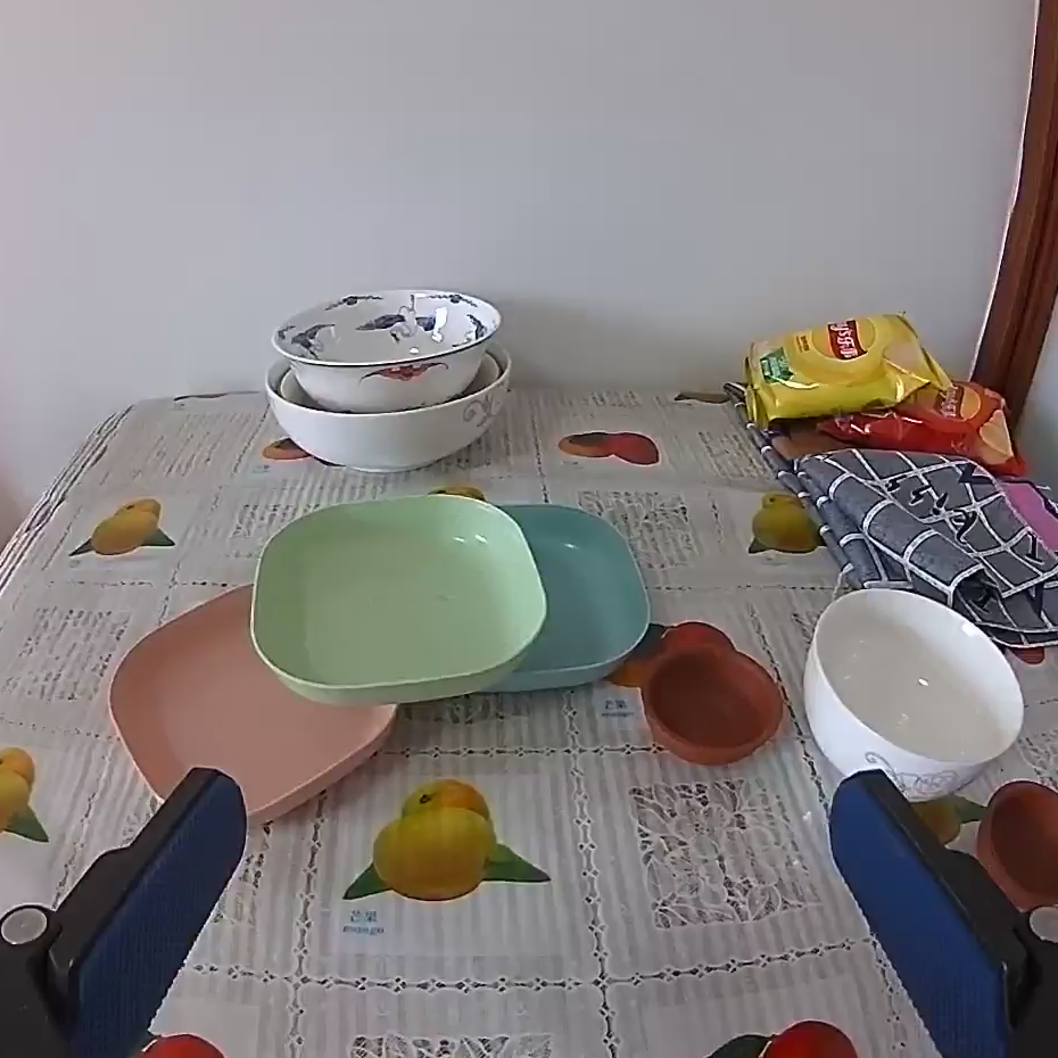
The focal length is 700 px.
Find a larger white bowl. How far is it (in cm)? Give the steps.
Pixel: (357, 439)
Endpoints: (279, 421), (501, 405)
Size in pixels = √((501 - 279)² + (421 - 405)²) = 223 px
Real size ≈ 16.5 cm
Distance = focal length × real size / size in pixels = 700 × 16.5 / 223 = 51.8 cm
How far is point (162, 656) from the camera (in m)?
0.347
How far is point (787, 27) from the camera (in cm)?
47.3
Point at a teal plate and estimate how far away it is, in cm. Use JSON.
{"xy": [597, 598], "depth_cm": 42.0}
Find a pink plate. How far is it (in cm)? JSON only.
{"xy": [193, 696], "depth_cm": 34.1}
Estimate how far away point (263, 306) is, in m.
0.595
